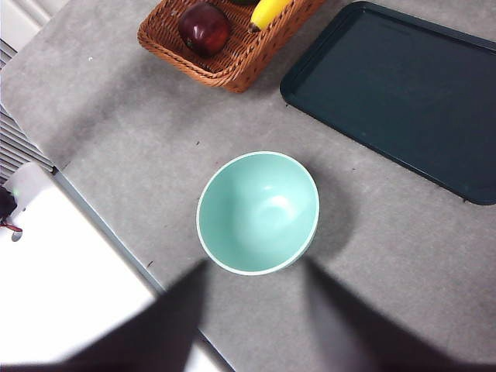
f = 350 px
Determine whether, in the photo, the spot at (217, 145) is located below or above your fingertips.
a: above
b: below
a
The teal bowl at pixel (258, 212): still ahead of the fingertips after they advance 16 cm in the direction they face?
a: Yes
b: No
a
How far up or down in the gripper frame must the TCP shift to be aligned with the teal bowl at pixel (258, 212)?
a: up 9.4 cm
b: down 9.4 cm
b
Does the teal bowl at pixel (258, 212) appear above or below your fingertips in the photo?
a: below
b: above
b
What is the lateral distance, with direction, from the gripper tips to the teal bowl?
Right 0.4 cm
